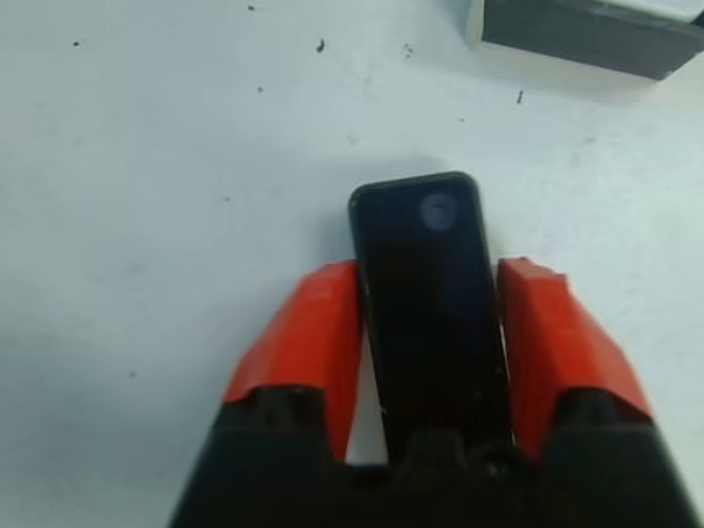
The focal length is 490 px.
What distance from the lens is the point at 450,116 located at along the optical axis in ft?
0.375

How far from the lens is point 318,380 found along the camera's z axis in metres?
0.074

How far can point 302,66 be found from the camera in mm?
118

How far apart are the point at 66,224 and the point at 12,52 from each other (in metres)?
0.039

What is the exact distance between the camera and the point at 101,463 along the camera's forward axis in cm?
12.0

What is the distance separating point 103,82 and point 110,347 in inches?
2.34

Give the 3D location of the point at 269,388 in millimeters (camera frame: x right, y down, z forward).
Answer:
(-12, 19, 74)

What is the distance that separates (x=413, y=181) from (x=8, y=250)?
0.093 metres

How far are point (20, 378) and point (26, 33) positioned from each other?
0.254 feet

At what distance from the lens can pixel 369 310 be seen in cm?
10.4

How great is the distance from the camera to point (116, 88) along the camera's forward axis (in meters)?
0.121

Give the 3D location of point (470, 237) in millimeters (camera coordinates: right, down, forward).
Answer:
(25, -6, 101)

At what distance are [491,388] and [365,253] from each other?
0.040 m

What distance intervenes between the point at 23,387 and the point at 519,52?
0.138m

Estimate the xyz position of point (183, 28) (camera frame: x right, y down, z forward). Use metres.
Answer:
(-0.036, -0.052, 0.120)

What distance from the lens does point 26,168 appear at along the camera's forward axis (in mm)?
123

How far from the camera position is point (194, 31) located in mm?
120

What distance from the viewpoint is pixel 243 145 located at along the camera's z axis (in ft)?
0.389
